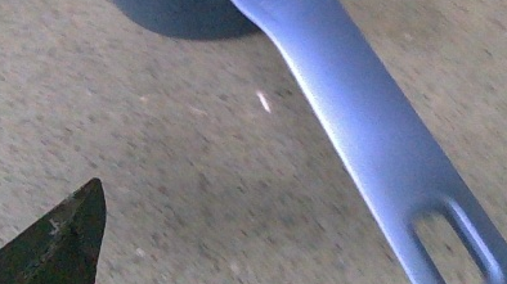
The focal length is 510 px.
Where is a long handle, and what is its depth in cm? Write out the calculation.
Location: (405, 176)
Opposite edges: (341, 157), (413, 111)
Apparent size = √((413 - 341)² + (157 - 111)²) = 85 px
Physical size ≈ 2.9 cm
Distance from the camera = focal length · physical size / apparent size = 510 · 2.9 / 85 = 17.4 cm
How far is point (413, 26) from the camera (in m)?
0.298
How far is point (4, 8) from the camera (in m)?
0.341
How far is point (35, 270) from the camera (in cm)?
7.4
